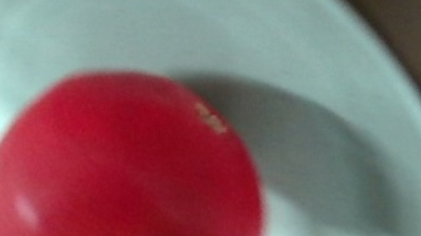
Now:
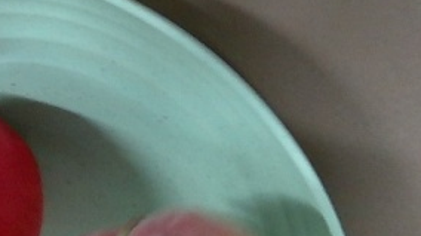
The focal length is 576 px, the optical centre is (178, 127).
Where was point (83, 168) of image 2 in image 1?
hidden
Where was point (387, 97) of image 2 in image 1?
out of view
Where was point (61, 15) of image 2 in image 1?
out of view
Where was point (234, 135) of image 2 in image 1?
[366, 106]
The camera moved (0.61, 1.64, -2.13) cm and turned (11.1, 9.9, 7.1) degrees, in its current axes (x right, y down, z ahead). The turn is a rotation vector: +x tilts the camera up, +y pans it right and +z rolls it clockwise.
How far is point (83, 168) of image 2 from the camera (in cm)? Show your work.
Same point in image 1: hidden, so can't triangulate
Depth by eye ~ 19.9 cm
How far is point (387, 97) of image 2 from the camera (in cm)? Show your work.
Same point in image 1: out of view, so can't triangulate
Depth by eye ~ 16.2 cm
